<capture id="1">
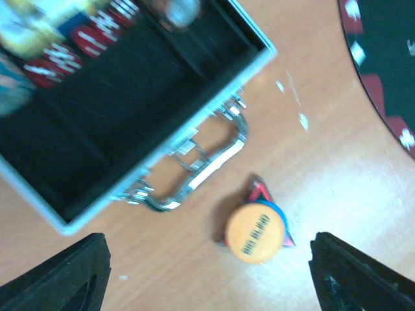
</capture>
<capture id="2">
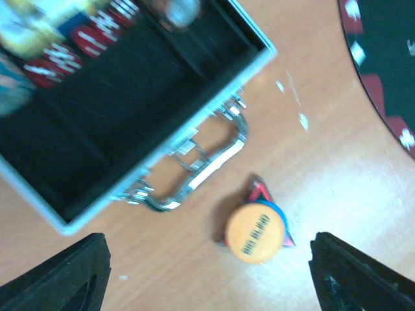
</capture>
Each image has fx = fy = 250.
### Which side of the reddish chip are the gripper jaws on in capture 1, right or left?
Right

